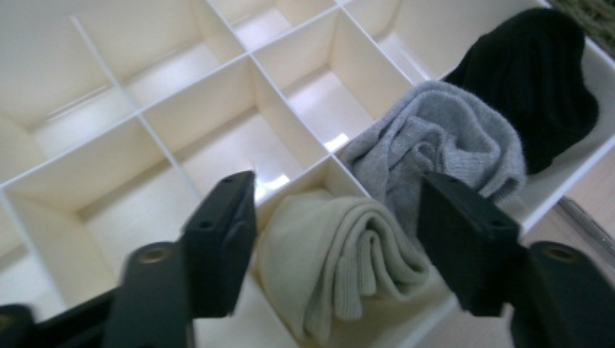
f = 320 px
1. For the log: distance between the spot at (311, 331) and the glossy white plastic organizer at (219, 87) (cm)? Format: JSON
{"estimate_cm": 11.7}
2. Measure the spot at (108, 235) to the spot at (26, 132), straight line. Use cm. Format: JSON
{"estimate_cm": 7.5}
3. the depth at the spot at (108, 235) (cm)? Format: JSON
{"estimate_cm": 16.1}
